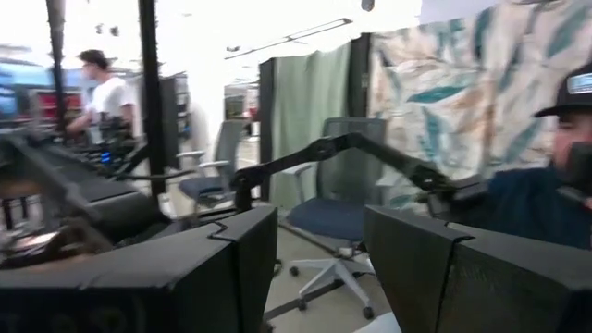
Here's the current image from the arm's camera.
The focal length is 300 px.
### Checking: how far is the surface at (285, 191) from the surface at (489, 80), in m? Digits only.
1.433

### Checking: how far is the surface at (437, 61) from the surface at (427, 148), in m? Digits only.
0.521

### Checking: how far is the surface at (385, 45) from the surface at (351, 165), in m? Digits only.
0.840

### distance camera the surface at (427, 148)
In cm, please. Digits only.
186.1

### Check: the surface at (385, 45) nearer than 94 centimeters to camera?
no

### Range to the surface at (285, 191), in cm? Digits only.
221.6

